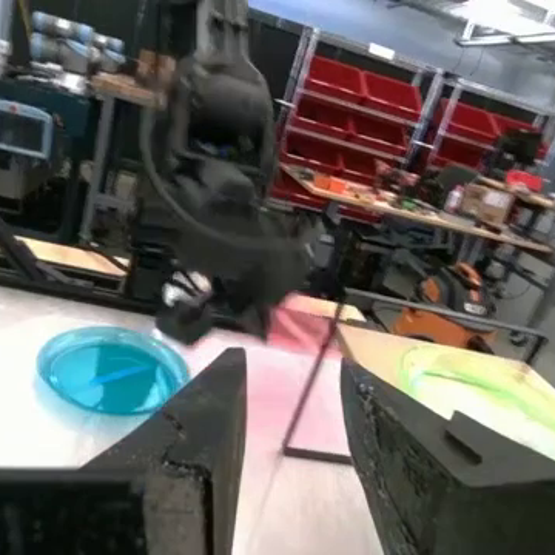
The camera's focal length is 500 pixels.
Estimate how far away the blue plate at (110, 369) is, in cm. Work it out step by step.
Physical size ≈ 15.1 cm
Edges: (39, 370), (187, 370)
Apparent size = 187 - 39 = 148 px
Distance = focal length * physical size / apparent size = 500 * 15.1 / 148 = 51.0 cm
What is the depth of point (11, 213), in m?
2.608
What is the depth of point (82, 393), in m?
0.476
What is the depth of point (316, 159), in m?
3.819
